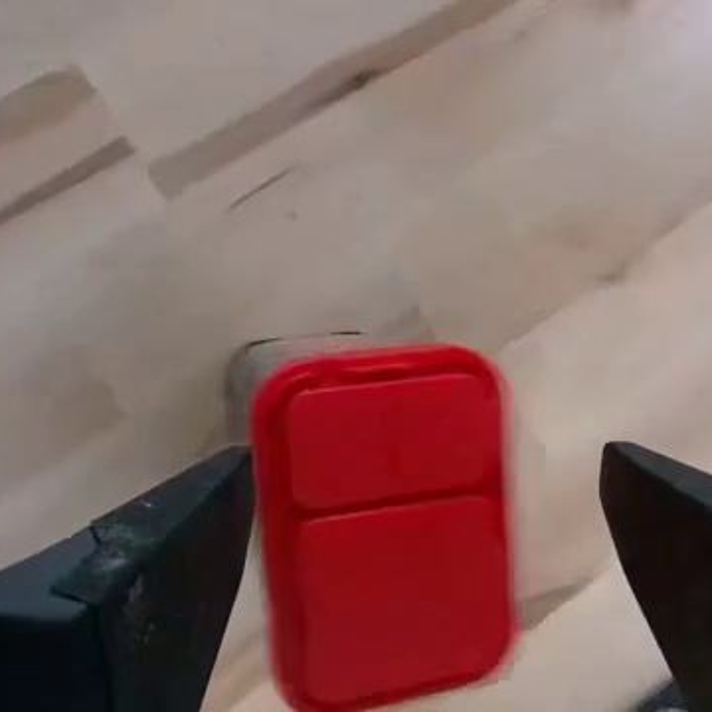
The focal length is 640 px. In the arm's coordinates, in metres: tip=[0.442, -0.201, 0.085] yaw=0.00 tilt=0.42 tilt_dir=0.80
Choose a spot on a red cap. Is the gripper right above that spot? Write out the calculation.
Red cap: at (388, 515)
Going straight down, the gripper lands at: (410, 467)
Offset right in the image ~ -0.005 m
Offset up in the image ~ -0.008 m
Image right, in the arm's axes = (cos(yaw), sin(yaw)) = (cos(0.00), sin(0.00)) = (1.000, 0.000)
Image up, in the arm's axes = (-sin(yaw), cos(yaw)) = (0.000, 1.000)
Move = offset right * image right + offset up * image up = -0.005 * (1.000, 0.000) + (-0.008) * (0.000, 1.000) = (-0.005, -0.008) m
New position = tip + move = (0.442, -0.201) + (-0.005, -0.008) = (0.437, -0.209) m
Distance to move = sqrt((-0.005)**2 + (-0.008)**2) = 0.009 m
Lined up (within 0.02 m)? 0.009 < 0.02, so yes
